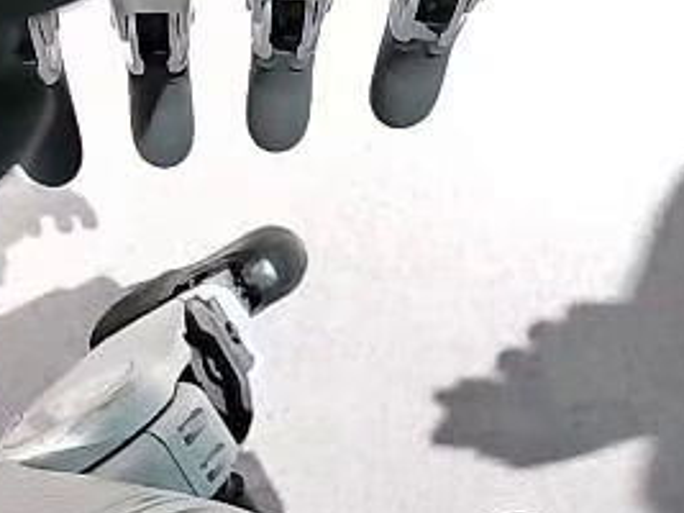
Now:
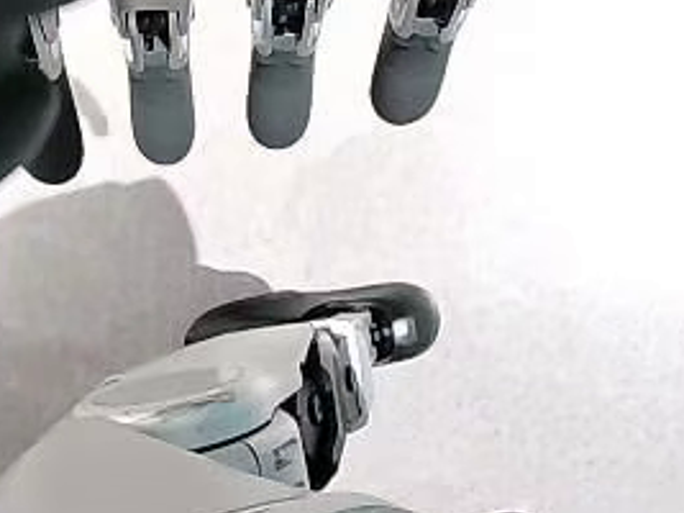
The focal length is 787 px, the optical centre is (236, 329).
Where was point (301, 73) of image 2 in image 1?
on the gripper
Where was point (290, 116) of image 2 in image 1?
on the gripper
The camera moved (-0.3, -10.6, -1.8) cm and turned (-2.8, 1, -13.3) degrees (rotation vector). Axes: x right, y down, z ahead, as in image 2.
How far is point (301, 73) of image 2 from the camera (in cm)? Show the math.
Same point in image 1: it moves with the camera, so can't triangulate
Depth by eye ≈ 16.0 cm
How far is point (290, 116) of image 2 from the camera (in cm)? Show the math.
Same point in image 1: it moves with the camera, so can't triangulate
Depth by eye ≈ 17.2 cm
